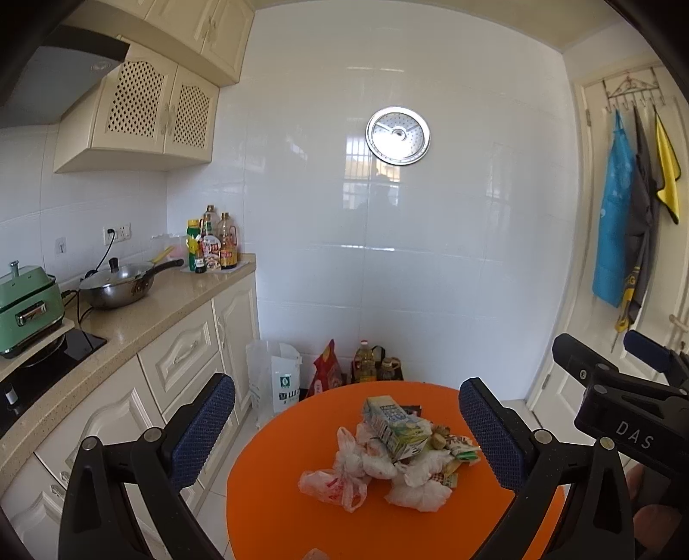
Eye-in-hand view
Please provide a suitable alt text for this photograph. A tiled kitchen with cream cabinets, a lidded pan on the counter, and assorted packaging on an orange table.
The surface at (x=445, y=417) closer than 0.8 m to the lens? (Y/N) Y
For the counter at (x=142, y=315) and the surface at (x=286, y=345), which is farther from the camera? the surface at (x=286, y=345)
Which one is less deep in the scene, the surface at (x=494, y=283) or the surface at (x=426, y=375)? the surface at (x=494, y=283)
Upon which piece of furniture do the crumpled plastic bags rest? The round orange table
Guess how far the surface at (x=341, y=290) is from the lens. (Unit: metres) 1.45 m
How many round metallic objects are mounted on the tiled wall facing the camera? There is one round metallic object mounted on that wall.
